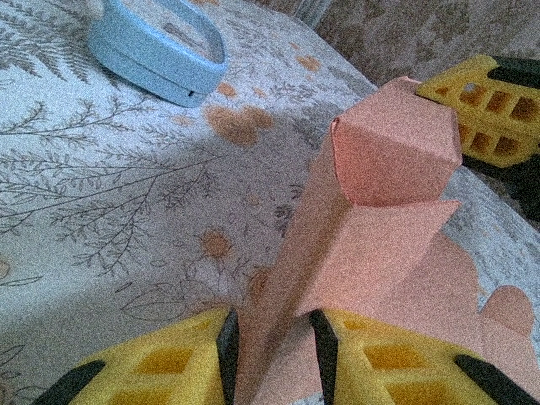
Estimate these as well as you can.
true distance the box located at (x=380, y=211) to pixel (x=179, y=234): 11.5 centimetres.
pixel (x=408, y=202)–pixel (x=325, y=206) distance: 3.3 centimetres.
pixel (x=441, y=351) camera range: 6.3 centimetres.
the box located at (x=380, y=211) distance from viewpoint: 7.6 centimetres.
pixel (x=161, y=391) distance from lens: 5.5 centimetres.
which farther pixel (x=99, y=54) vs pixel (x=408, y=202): Pixel (x=99, y=54).
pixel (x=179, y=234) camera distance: 16.5 centimetres.
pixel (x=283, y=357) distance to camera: 10.3 centimetres.
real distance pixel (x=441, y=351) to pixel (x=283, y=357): 5.4 centimetres.
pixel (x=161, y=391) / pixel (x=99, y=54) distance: 21.5 centimetres.
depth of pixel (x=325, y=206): 8.1 centimetres.
